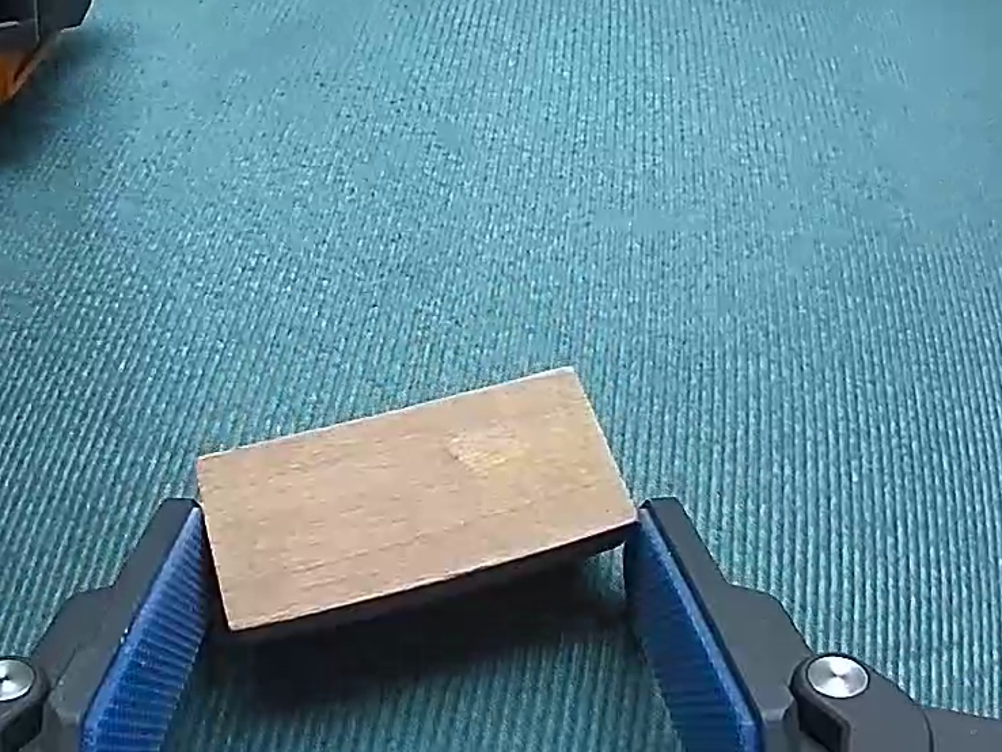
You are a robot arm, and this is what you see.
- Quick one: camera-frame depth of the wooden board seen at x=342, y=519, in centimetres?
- About 11.0 centimetres.
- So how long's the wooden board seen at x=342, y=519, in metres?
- About 0.057 metres.
